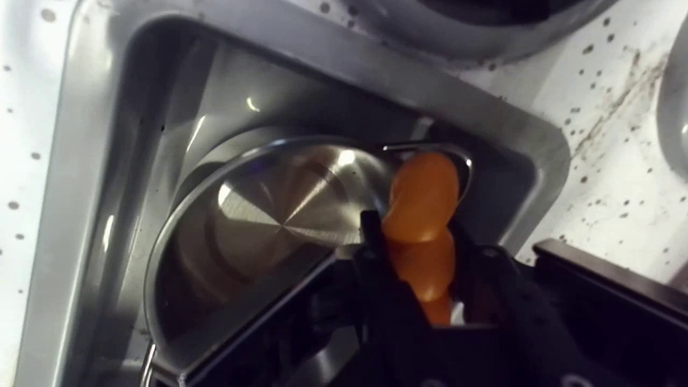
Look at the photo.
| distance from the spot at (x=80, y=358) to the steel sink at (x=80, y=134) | 11.4 cm |
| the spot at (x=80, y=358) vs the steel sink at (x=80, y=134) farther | the spot at (x=80, y=358) |
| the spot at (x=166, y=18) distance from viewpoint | 10.6 cm |
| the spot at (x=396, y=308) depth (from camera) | 9.4 cm |
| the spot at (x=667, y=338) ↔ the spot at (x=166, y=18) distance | 14.7 cm |
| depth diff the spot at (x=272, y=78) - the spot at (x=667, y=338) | 7.7 cm |
